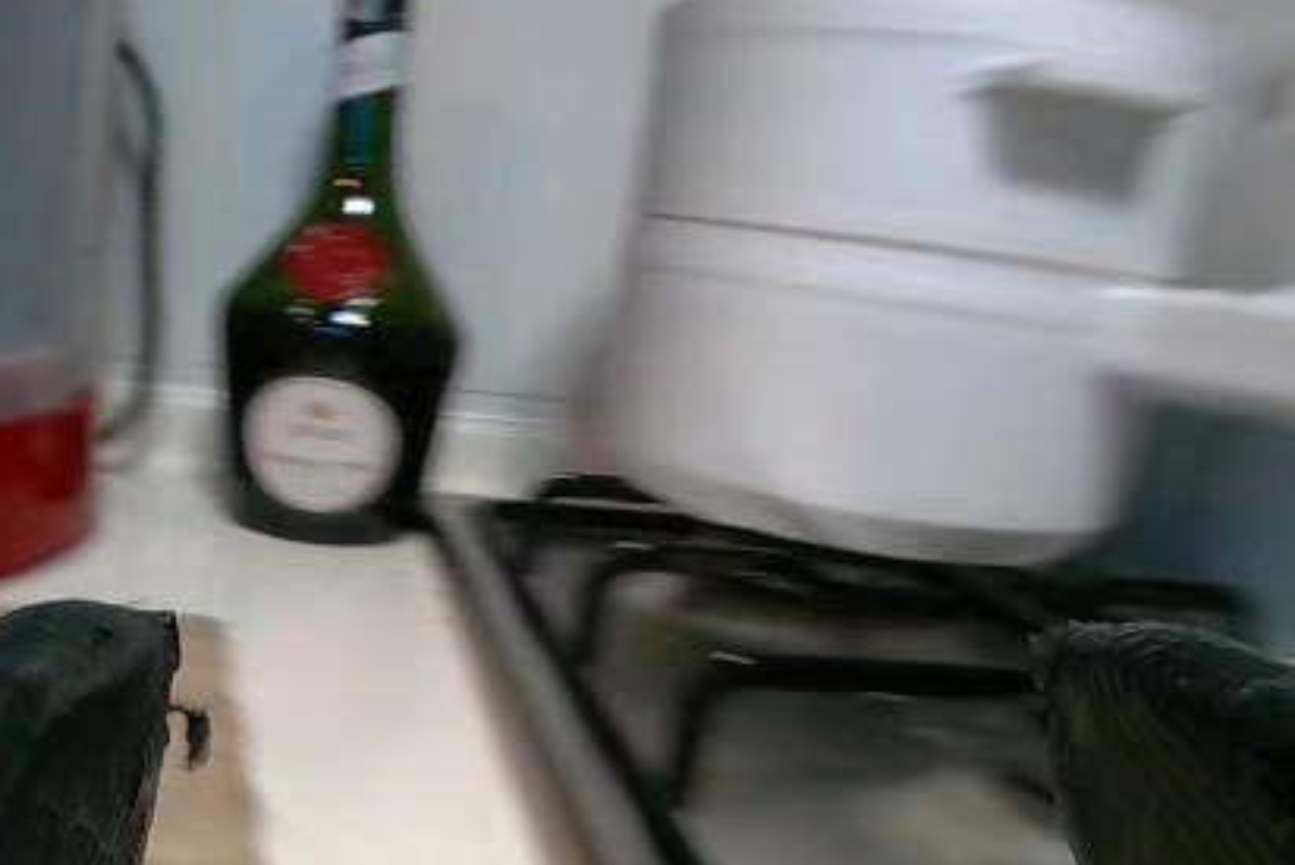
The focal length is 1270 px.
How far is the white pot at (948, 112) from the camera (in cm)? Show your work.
Actual size ≈ 18.0 cm
Edges: (658, 73), (1206, 147)
Size in the image = √((1206 − 658)² + (147 − 73)²) = 553 px
Distance from the camera = focal length × actual size ÷ size in the image = 1270 × 18.0 ÷ 553 = 41.3 cm
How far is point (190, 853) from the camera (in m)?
0.269
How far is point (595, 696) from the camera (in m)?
0.346
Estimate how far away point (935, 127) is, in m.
0.380
